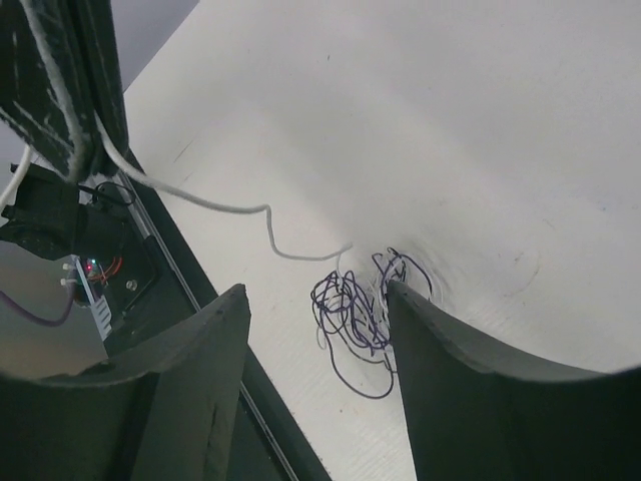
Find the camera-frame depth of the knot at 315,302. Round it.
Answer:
37 cm
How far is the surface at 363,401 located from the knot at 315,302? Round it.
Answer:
10 cm
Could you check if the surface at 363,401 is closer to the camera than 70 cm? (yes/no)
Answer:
yes
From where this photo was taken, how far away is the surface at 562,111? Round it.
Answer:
31 cm
